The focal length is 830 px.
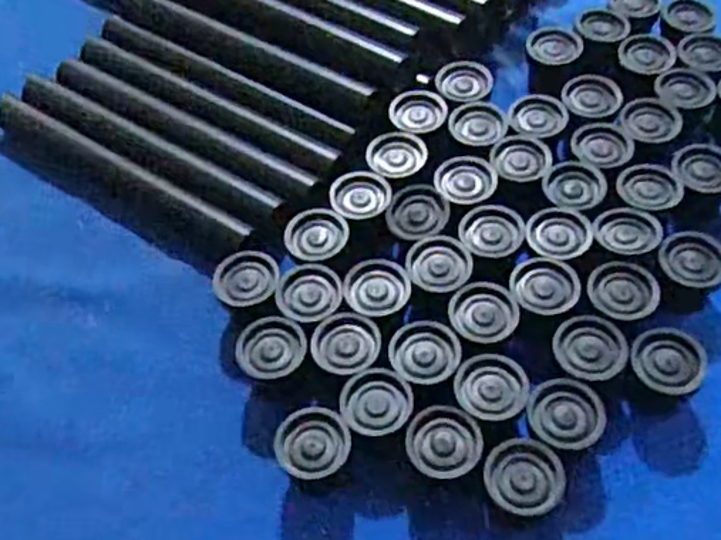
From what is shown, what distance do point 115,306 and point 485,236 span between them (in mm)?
213

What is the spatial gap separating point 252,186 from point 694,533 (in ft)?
0.978

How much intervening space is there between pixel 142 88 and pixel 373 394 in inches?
10.71

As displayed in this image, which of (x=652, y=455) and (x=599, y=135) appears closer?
(x=652, y=455)

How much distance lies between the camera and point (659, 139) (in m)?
0.479

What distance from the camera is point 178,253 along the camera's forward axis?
0.483 m

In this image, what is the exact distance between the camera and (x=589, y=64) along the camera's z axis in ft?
1.703

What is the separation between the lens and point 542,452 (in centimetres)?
38.2

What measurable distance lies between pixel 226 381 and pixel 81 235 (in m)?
0.139

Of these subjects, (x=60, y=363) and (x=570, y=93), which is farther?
(x=570, y=93)

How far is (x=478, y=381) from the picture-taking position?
0.405m

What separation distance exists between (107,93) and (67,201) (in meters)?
0.078

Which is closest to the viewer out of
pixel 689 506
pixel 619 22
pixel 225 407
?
pixel 689 506

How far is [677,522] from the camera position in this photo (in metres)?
0.392

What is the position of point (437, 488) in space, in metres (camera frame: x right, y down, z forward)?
(0.037, 0.106, 0.404)

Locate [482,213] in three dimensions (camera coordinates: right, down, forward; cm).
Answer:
(6.8, -3.1, 46.0)

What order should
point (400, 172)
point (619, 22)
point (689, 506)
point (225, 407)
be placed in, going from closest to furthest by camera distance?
1. point (689, 506)
2. point (225, 407)
3. point (400, 172)
4. point (619, 22)

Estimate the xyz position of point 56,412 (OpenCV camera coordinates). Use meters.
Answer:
(-0.163, 0.076, 0.445)

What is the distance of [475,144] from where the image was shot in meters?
0.495

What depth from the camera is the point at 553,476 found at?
377 millimetres

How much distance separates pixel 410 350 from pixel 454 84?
19.2 cm

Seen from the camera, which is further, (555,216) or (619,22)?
(619,22)

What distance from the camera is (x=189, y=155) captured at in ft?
1.681
